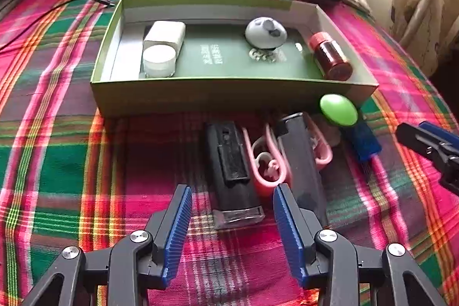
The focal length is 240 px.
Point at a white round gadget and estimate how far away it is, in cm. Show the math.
Position in the image: (266, 32)
Edge pixels: (245, 27), (286, 40)
Size in pixels = sqrt((286 - 245)^2 + (40 - 27)^2) = 43 px
Real size ≈ 4.5 cm
Distance from the camera = focal length * real size / size in pixels = 240 * 4.5 / 43 = 25.1 cm
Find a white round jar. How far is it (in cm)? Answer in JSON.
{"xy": [159, 60], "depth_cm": 17.7}
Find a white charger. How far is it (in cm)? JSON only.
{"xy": [166, 33], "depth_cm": 19.8}
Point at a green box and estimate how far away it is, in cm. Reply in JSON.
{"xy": [231, 95], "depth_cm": 16.6}
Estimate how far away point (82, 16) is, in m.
0.242
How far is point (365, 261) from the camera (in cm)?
6.5
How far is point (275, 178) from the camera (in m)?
0.143
